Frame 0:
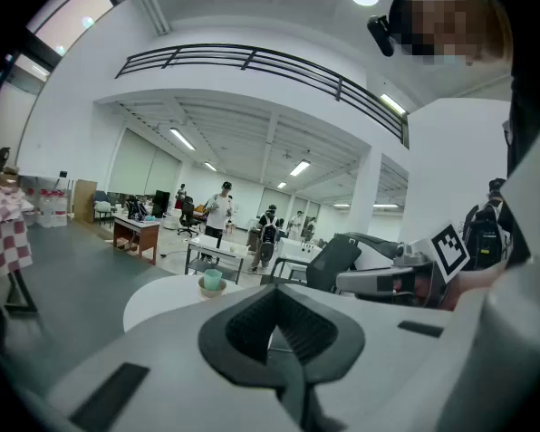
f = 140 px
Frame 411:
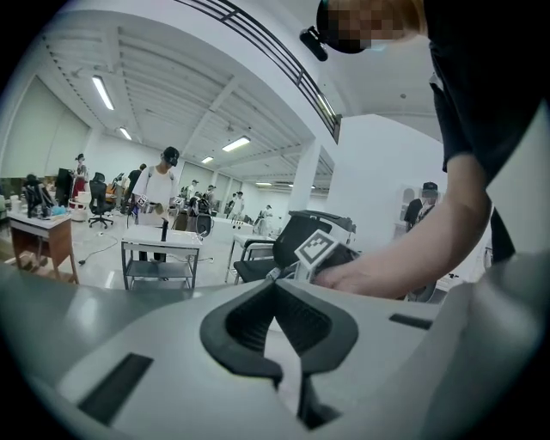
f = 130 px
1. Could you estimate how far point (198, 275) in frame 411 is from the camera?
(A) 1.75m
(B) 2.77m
(A)
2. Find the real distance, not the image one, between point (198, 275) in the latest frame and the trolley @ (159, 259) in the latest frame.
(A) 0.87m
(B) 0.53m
(A)
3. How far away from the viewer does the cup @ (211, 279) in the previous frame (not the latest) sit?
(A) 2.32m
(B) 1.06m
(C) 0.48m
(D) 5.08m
(C)
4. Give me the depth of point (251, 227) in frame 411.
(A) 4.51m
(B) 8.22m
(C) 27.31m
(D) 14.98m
(A)
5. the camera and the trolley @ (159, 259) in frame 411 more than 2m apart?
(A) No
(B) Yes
(A)
